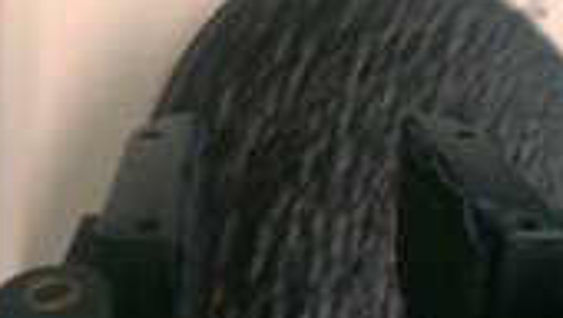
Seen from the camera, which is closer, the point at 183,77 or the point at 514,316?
the point at 514,316

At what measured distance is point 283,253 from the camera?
0.530 ft

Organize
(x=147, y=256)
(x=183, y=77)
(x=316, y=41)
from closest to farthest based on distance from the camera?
1. (x=147, y=256)
2. (x=183, y=77)
3. (x=316, y=41)

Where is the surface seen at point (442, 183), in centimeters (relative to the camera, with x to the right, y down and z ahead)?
(1.9, 0.3, 8.7)

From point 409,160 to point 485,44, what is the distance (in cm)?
14.0

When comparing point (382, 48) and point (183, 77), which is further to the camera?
point (382, 48)

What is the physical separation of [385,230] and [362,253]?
0.033 feet

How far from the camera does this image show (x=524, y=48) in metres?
0.236

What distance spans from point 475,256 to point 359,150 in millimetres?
106

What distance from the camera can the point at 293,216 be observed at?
16.5cm

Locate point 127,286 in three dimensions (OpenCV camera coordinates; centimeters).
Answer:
(-1.5, 1.3, 7.2)

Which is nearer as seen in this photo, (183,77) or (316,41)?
(183,77)

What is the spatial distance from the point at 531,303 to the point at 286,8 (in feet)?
0.383

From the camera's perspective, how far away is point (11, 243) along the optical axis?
0.142 m

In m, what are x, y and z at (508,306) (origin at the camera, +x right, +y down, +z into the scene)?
(0.023, 0.015, 0.075)

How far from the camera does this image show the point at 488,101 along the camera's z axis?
0.716ft

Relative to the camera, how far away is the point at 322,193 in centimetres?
17.2

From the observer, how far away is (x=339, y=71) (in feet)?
0.605

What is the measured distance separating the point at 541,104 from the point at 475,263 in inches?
6.67

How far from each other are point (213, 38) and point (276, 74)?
0.061ft

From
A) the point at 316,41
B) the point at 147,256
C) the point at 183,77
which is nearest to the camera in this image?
the point at 147,256

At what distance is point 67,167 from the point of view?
15.4cm

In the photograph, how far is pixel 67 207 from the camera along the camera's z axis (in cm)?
15.1
